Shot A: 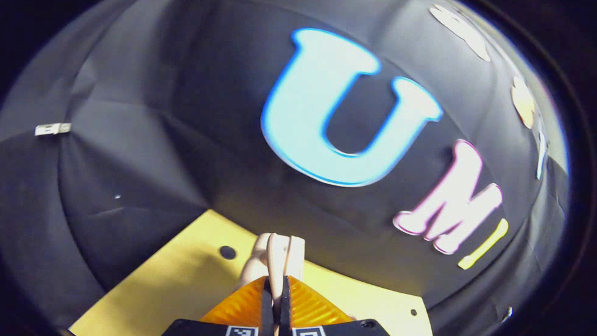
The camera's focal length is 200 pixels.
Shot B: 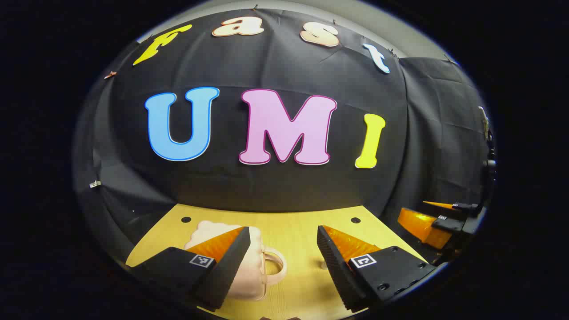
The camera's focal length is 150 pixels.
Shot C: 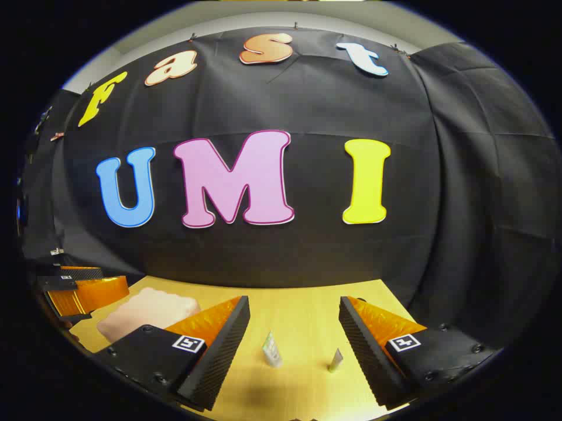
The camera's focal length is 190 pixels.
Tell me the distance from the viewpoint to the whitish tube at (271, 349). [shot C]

25.9 centimeters

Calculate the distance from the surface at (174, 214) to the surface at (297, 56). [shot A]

62.9 centimeters

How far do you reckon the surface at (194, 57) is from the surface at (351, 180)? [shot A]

45.6 centimeters

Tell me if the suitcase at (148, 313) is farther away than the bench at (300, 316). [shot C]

no

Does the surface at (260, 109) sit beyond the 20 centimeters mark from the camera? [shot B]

yes

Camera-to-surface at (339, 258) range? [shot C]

60.6 centimeters

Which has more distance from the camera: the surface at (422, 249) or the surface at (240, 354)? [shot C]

the surface at (422, 249)

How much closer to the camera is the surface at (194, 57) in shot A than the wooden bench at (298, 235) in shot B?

21.6 centimeters

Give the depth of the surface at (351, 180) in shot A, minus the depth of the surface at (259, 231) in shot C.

-18.9 centimeters

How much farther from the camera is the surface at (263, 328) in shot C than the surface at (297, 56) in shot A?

16.3 centimeters

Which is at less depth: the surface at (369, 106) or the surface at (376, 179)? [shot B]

the surface at (369, 106)

